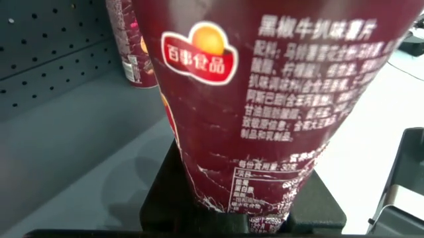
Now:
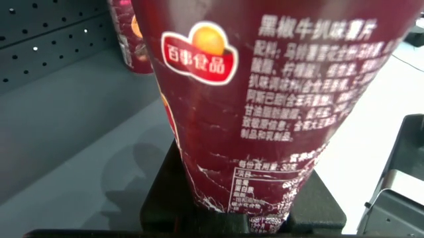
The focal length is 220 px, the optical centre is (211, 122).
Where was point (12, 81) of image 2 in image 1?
[20, 106]
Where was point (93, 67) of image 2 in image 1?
[97, 89]
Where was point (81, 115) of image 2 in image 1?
[86, 138]
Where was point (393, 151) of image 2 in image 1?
[394, 166]
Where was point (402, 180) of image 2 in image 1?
[404, 194]
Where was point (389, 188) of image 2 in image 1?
[392, 204]
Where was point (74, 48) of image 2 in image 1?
[80, 72]
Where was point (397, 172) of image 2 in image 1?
[398, 187]
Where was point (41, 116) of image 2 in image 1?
[48, 140]
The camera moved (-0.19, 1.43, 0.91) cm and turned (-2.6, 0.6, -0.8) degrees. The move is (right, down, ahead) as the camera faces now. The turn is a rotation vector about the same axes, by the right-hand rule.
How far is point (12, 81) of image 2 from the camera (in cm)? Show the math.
In image 1: (20, 106)
Lens distortion: small
With the camera's turn undone = (20, 106) rotated by (2.6, -0.6, 0.8) degrees = (15, 93)
Parallax in y = 93 - 81 = 12 px
Pixels from centre = 93 - 122 = -29 px
Depth = (focal length · move down - pixels from centre · move ahead) / parallax = (220 · 1.43 - (-29) · 0.91) / 12 = (314.6 - (-26.39)) / 12 = 340.99 / 12 = 28.4 cm
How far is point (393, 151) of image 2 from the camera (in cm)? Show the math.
In image 1: (394, 166)
Lens distortion: small
With the camera's turn undone = (394, 166) rotated by (2.6, -0.6, 0.8) degrees = (388, 158)
Parallax in y = 158 - 151 = 7 px, too small to triangulate
Estimated depth ≈ 43.7 cm
